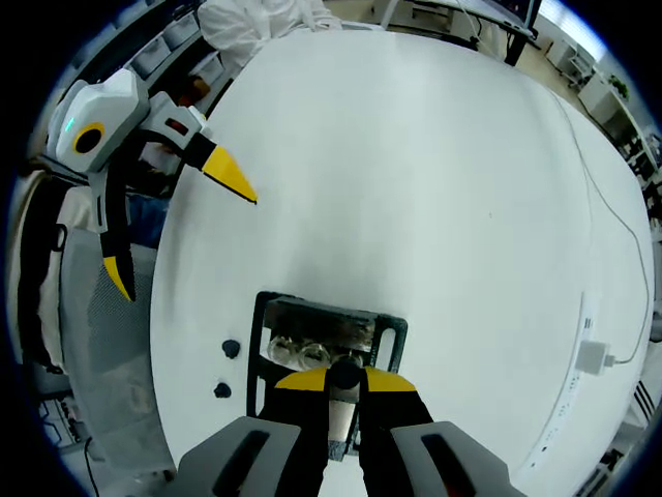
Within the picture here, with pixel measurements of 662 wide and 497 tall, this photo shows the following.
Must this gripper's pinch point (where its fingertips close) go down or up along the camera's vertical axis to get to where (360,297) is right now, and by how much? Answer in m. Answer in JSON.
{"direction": "up", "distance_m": 0.033}

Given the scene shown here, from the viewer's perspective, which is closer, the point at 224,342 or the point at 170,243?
the point at 224,342

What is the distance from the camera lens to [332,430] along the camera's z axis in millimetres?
145

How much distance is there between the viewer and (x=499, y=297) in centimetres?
16.9

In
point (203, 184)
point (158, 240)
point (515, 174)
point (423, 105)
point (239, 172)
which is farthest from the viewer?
point (158, 240)

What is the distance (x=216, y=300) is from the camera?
7.90 inches

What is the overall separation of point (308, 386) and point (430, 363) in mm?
133

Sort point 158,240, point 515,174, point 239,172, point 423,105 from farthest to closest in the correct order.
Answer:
point 158,240, point 423,105, point 515,174, point 239,172

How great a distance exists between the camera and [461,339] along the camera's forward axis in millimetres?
170

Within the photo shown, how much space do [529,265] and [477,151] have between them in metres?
0.136

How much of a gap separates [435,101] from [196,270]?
0.352 meters

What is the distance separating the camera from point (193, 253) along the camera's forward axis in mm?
211

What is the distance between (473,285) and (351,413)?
0.504 ft

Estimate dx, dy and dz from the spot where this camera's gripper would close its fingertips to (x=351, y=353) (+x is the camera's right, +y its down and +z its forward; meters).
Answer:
(0.002, -0.002, 0.012)

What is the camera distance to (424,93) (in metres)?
0.203

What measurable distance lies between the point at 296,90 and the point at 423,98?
0.168 m

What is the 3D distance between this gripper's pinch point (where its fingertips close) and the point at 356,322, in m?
0.029

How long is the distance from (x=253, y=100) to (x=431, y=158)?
25.6 centimetres

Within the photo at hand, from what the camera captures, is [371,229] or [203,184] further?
[203,184]

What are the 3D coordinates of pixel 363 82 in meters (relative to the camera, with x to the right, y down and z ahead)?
(0.029, -0.240, 0.215)

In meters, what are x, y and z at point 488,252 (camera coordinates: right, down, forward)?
(0.140, -0.012, 0.175)

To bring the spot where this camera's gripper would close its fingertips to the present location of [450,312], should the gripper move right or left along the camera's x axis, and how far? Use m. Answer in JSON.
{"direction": "right", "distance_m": 0.092}

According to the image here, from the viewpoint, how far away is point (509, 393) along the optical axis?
6.03 inches

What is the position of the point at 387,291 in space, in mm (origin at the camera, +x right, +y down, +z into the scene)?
(39, 23, 183)

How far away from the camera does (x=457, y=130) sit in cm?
19.2

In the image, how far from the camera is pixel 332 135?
0.207 metres

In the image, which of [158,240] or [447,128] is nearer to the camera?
[447,128]
